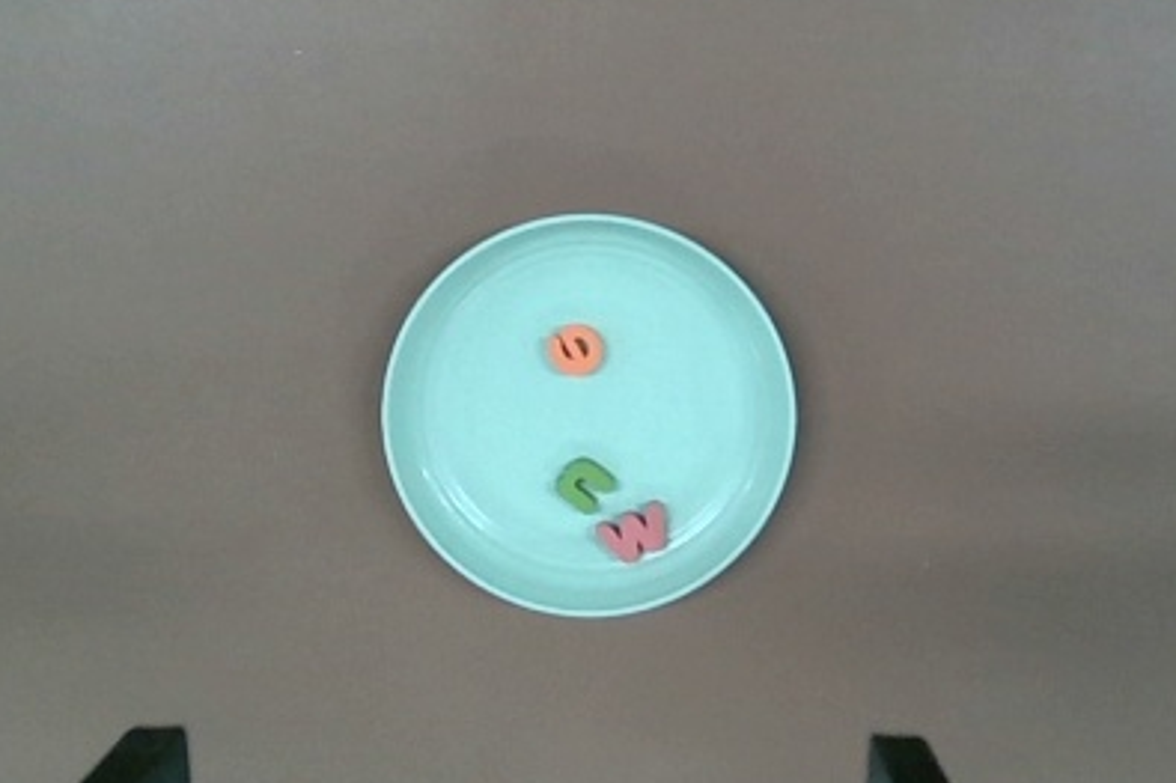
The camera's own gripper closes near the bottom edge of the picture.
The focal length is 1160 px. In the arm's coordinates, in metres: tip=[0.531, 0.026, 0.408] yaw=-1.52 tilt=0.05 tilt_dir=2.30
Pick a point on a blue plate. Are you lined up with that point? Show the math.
Blue plate: pixel (689, 418)
Going straight down, the gripper lands at: (616, 341)
Error right in the image ≈ 0.035 m
Error up in the image ≈ -0.039 m
Image right, in the arm's axes = (cos(yaw), sin(yaw)) = (cos(-1.52), sin(-1.52)) = (0.051, -0.999)
Image up, in the arm's axes = (-sin(yaw), cos(yaw)) = (0.999, 0.051)
Move = error right * image right + error up * image up = 0.035 * (0.051, -0.999) + (-0.039) * (0.999, 0.051) = (-0.037, -0.037) m
Target = tip + move = (0.531, 0.026) + (-0.037, -0.037) = (0.494, -0.011) m
Length of the move = sqrt((-0.037)^2 + (-0.037)^2) = 0.052 m
Lined up (within 0.02 m)? 0.052 >= 0.02, so no
